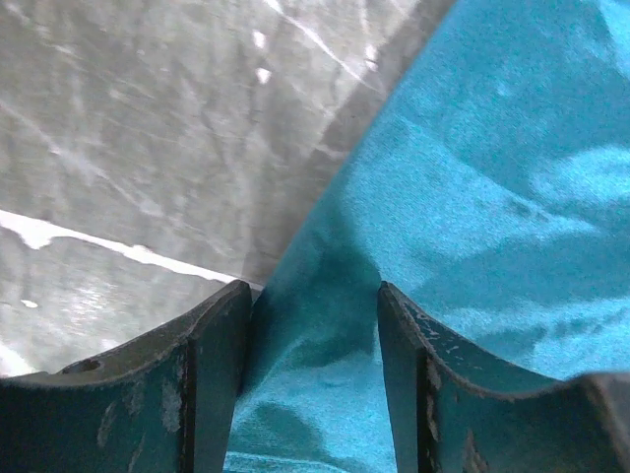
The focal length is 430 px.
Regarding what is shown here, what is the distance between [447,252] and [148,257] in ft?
0.34

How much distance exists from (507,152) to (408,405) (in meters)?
0.10

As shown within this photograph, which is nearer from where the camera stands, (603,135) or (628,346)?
(603,135)

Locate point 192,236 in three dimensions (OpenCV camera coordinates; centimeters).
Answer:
(-4.2, 0.0, 14.7)

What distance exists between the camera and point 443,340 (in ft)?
0.30

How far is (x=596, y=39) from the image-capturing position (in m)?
0.14

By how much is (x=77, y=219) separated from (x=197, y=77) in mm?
61

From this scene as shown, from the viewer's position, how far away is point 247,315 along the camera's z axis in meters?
0.15

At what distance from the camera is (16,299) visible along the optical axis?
0.15 meters

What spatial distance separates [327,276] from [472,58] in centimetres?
8.6

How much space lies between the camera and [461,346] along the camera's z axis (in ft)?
0.29

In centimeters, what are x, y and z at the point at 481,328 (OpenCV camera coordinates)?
(6.5, 3.6, 16.2)

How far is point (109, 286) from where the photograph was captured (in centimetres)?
14.9

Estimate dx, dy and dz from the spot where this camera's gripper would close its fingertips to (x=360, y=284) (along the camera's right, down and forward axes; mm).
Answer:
(17, -2, 1)

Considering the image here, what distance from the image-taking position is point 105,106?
0.442 feet

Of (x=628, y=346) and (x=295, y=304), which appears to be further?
(x=628, y=346)

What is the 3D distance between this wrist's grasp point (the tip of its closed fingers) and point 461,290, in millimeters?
56

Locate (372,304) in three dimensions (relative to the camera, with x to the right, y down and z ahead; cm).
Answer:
(2.1, 2.5, 15.3)

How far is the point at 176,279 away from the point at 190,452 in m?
0.07

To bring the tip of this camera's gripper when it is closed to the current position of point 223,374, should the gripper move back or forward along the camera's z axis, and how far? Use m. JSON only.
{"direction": "back", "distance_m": 0.035}

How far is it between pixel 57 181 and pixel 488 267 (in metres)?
0.15

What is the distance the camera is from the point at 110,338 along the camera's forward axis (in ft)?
0.51

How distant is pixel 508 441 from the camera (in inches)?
1.92

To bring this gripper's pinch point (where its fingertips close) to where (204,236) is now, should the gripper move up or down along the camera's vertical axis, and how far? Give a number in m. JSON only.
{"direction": "up", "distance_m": 0.019}
